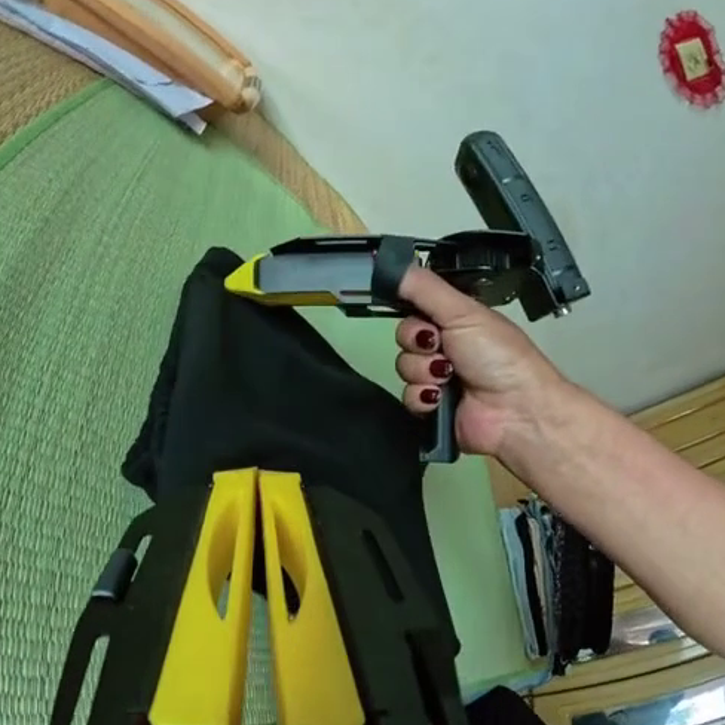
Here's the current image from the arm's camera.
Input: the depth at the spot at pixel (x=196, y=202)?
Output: Its depth is about 475 mm.
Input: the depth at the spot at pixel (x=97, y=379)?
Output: Its depth is about 235 mm.
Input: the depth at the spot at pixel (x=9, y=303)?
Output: Its depth is about 202 mm.
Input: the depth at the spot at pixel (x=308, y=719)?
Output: Its depth is about 50 mm.
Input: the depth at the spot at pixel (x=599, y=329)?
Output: Its depth is about 1742 mm.
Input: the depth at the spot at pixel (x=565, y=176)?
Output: Its depth is about 1176 mm.
